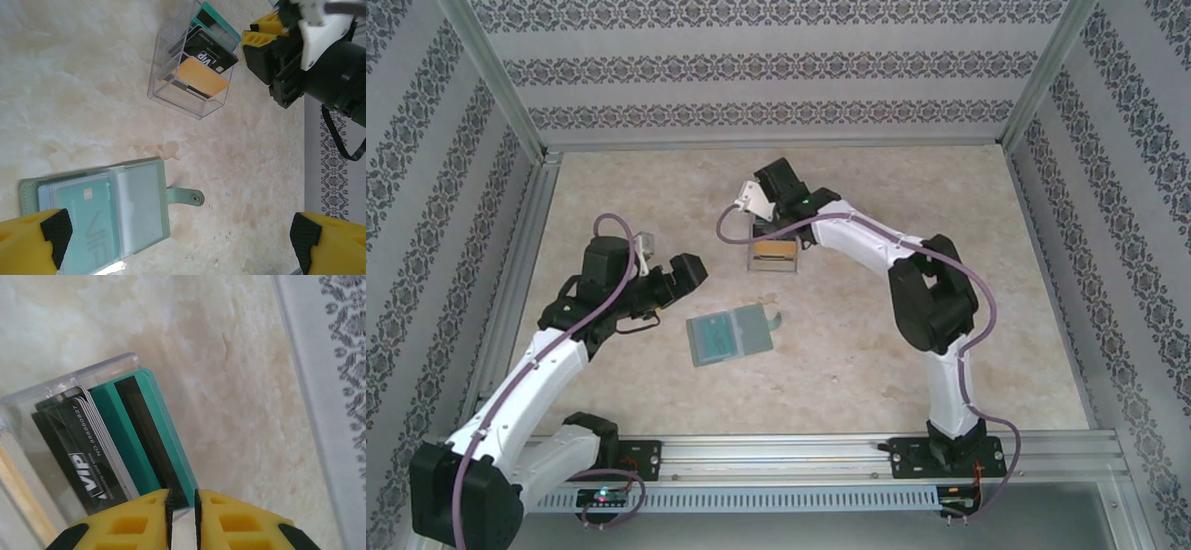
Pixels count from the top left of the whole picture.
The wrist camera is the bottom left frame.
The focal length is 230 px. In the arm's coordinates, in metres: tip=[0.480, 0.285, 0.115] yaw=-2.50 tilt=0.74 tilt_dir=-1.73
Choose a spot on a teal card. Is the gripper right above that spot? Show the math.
Teal card: pixel (132, 441)
Where the gripper would land: (140, 477)
Offset right in the picture: about -0.005 m
Offset up in the picture: about 0.021 m
Picture right, in the arm's axes = (cos(yaw), sin(yaw)) = (cos(-2.50), sin(-2.50)) = (-0.801, -0.598)
Picture up, in the arm's axes = (-sin(yaw), cos(yaw)) = (0.598, -0.801)
Move = offset right * picture right + offset up * picture up = -0.005 * (-0.801, -0.598) + 0.021 * (0.598, -0.801) = (0.017, -0.014) m
Target = tip + move = (0.480, 0.285) + (0.017, -0.014) = (0.497, 0.271) m
Distance to move = sqrt(0.017^2 + (-0.014)^2) = 0.022 m
Lined up (within 0.02 m)? 0.022 >= 0.02, so no
